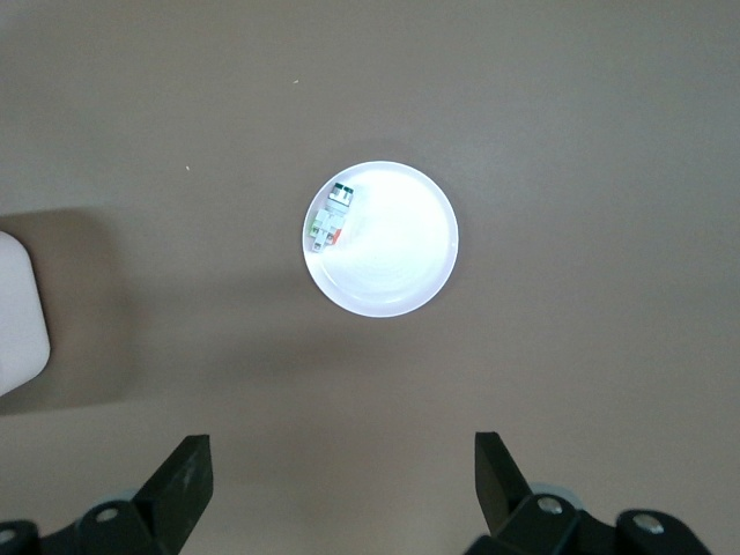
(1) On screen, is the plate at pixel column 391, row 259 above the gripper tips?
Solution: Yes.
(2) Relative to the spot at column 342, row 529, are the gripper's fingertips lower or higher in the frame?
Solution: In the frame, the gripper's fingertips appear higher than the spot at column 342, row 529.
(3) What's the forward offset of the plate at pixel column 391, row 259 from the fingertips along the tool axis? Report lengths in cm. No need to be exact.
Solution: 39 centimeters in the pointing direction.
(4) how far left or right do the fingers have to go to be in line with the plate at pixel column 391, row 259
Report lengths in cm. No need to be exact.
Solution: Looks like 4 centimeters to the right.
